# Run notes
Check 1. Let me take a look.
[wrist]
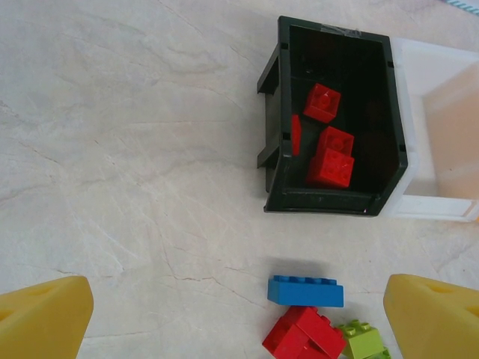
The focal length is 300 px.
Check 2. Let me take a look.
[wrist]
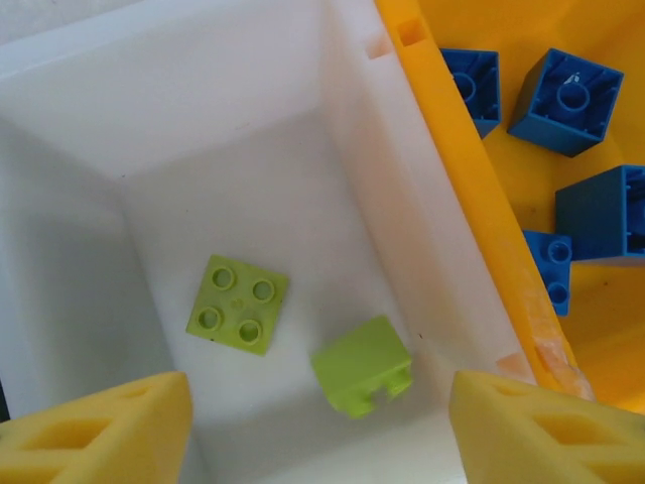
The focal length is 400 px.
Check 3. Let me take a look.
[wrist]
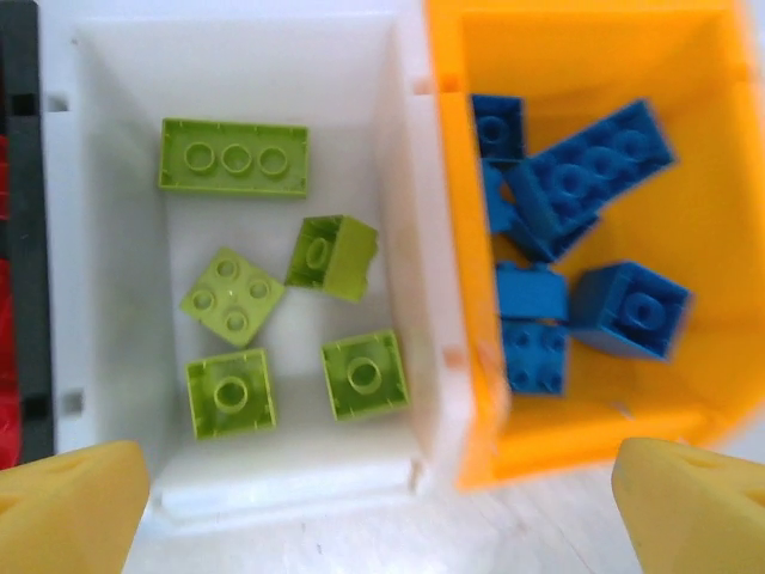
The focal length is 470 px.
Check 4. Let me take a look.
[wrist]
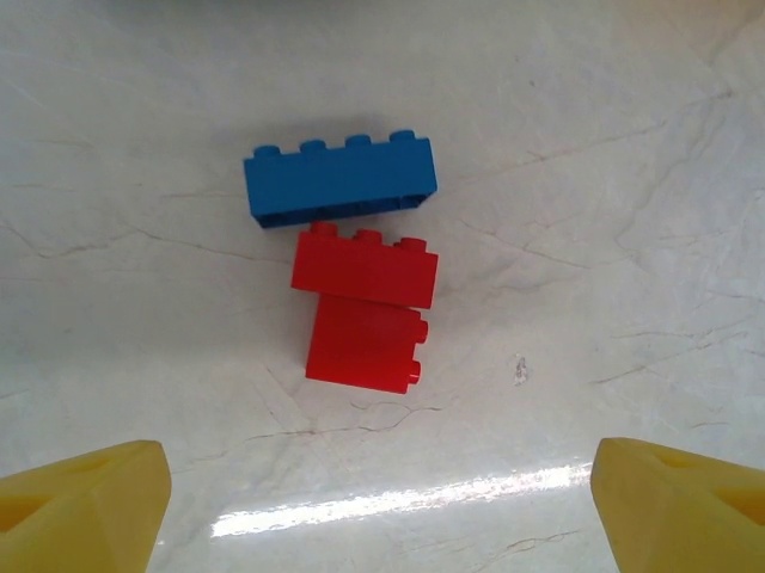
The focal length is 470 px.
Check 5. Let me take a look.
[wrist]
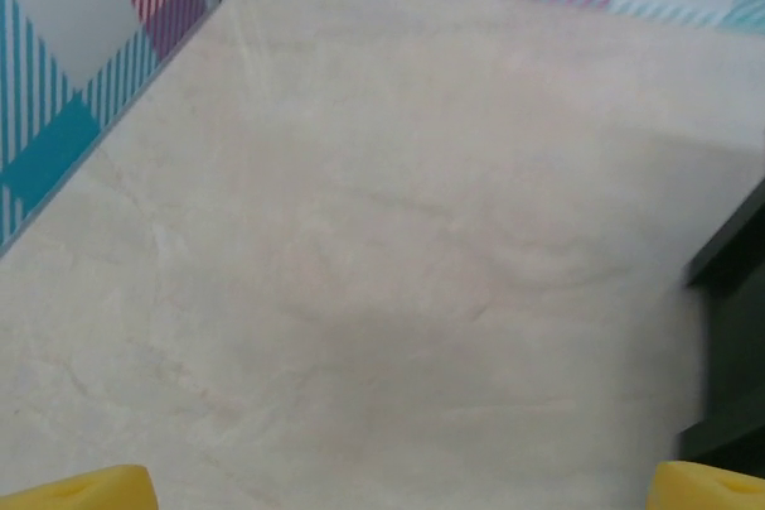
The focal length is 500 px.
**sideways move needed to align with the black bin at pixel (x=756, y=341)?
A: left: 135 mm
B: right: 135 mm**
B

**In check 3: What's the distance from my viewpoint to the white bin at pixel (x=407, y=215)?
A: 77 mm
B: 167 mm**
B

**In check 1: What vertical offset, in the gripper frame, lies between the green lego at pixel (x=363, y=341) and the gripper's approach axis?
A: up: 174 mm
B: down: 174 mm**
B

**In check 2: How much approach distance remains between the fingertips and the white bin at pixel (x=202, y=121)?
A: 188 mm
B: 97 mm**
B

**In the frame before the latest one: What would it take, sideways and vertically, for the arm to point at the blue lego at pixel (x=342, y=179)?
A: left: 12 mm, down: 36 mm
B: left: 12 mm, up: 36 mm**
B

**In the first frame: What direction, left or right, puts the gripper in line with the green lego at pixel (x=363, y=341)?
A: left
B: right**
B

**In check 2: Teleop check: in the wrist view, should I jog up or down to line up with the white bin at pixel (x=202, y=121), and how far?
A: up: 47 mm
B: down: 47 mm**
A

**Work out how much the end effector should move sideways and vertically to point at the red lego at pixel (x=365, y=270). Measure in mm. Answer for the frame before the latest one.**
left: 4 mm, up: 9 mm

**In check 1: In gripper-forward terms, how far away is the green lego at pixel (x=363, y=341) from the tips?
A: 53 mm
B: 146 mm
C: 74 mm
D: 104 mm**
D

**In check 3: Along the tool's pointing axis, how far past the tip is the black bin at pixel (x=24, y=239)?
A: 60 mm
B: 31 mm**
A

